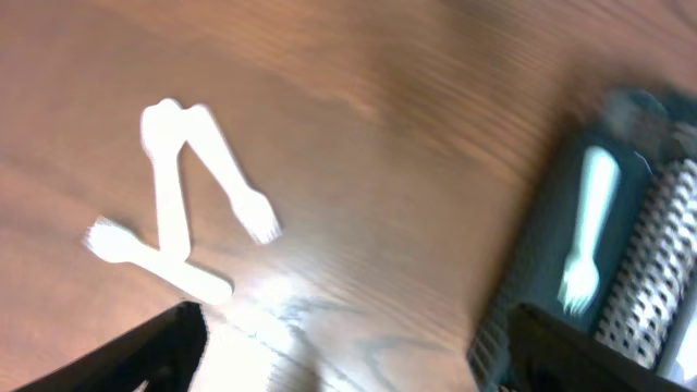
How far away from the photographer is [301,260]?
14.26 inches

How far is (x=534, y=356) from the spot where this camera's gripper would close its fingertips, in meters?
0.05

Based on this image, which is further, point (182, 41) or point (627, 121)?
point (182, 41)

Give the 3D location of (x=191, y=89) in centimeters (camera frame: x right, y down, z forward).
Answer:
(-16.6, -11.1, 36.5)

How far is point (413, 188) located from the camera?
36.2cm

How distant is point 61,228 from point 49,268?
0.143 ft

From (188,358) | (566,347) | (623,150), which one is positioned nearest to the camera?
(566,347)

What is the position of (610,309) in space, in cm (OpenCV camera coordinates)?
(25.3, 11.1, 34.2)

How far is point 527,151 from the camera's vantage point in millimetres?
360

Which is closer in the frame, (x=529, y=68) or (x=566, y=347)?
(x=566, y=347)

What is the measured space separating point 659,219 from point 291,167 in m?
0.35

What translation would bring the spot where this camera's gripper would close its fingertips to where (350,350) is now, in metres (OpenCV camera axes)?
(0.000, 0.123, 0.265)

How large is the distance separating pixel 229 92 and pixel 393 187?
196 millimetres

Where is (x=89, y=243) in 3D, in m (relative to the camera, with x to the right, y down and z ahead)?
(-0.272, 0.049, 0.364)

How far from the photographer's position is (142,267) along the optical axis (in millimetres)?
363

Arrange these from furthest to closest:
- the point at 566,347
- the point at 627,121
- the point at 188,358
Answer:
the point at 627,121
the point at 188,358
the point at 566,347

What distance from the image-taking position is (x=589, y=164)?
0.36 m

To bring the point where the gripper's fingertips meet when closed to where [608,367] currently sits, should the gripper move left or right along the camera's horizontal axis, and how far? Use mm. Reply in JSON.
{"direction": "right", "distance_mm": 45}

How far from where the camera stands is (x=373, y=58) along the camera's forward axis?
14.30 inches

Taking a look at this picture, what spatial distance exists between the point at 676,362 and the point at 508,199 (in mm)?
176

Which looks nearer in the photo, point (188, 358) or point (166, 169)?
point (188, 358)

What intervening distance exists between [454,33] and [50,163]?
442mm

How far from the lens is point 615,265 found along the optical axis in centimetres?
35.5

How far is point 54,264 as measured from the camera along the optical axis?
1.196 ft

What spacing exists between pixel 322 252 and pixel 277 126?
137 mm

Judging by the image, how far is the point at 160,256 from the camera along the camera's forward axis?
14.27 inches

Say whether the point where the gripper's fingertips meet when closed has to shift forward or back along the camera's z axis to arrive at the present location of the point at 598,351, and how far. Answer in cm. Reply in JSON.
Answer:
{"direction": "back", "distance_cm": 3.0}
